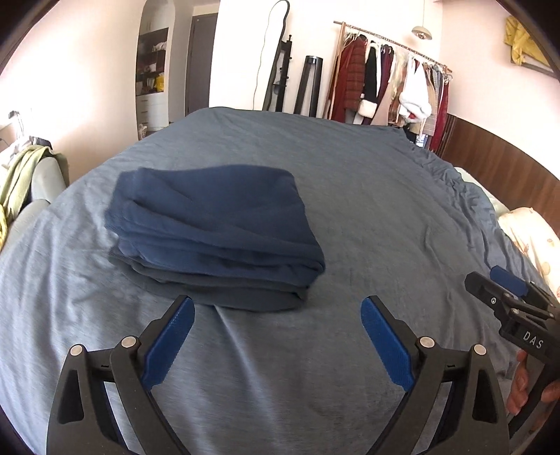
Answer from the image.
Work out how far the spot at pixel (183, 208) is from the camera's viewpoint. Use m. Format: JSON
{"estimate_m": 0.24}

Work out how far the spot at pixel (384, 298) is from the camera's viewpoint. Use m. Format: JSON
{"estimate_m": 0.28}

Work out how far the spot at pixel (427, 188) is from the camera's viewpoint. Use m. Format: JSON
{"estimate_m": 0.67}

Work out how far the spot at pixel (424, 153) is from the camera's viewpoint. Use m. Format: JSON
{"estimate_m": 1.00}

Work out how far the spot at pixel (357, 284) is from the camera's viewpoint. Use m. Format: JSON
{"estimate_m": 0.29}

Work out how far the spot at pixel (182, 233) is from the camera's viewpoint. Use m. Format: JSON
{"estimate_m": 0.22}

